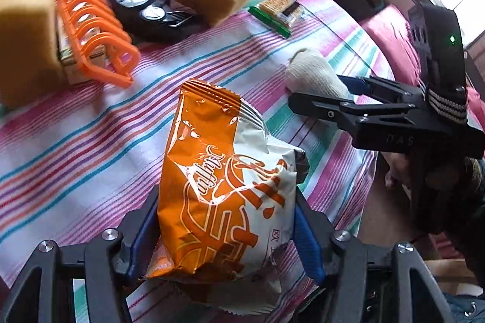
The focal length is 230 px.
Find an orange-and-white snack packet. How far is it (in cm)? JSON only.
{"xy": [223, 204], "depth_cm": 8.3}
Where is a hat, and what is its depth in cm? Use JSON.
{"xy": [313, 72], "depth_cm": 17.3}
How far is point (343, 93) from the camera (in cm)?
17.2
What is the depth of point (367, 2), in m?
1.744
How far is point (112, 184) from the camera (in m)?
0.116
